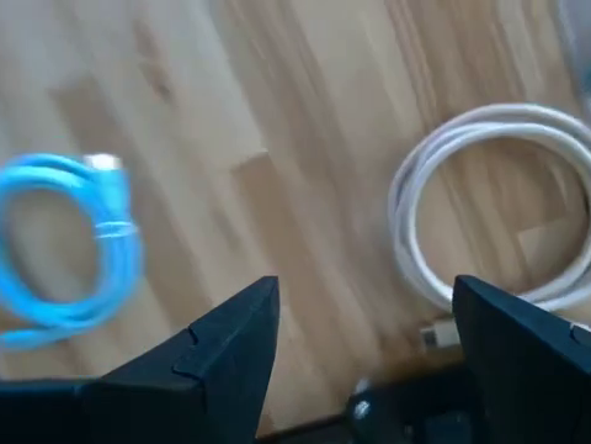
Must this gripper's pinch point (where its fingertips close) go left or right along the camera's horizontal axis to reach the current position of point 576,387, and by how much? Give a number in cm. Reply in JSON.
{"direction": "right", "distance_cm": 2.1}

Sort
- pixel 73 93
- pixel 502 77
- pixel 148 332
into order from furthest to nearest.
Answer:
1. pixel 148 332
2. pixel 73 93
3. pixel 502 77

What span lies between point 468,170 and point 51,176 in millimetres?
288

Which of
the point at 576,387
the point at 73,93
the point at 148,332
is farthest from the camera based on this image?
the point at 148,332

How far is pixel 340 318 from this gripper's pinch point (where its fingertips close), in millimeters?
190

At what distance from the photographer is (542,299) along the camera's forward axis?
24.2 cm

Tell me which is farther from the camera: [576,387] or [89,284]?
[89,284]

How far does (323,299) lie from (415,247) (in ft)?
0.261

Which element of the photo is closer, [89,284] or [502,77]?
[502,77]

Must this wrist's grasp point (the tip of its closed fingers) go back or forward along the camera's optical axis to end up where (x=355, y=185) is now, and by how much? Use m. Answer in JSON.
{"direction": "forward", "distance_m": 0.158}

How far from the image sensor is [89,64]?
0.949ft

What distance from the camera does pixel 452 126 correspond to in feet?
0.776

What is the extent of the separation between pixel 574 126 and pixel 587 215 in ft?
0.195

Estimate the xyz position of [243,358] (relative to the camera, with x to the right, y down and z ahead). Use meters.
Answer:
(-0.010, 0.026, 0.077)

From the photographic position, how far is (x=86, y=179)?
30.1cm

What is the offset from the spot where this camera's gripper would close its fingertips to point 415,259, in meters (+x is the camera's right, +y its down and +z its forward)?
(0.056, 0.006, 0.144)

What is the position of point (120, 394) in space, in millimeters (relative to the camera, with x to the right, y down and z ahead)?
(-17, 17, 42)

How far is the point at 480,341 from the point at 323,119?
20.0 cm

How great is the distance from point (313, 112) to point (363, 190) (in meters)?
0.061

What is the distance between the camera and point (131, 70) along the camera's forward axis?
0.930 feet

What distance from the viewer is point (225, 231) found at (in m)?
0.295

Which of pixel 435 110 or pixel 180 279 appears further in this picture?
pixel 180 279

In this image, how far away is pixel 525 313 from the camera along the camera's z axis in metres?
0.076

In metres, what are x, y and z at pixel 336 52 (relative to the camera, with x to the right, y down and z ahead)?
(0.027, -0.107, 0.250)

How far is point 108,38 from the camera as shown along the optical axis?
0.282 meters

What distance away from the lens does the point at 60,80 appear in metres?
0.297

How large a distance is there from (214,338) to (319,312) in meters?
0.228
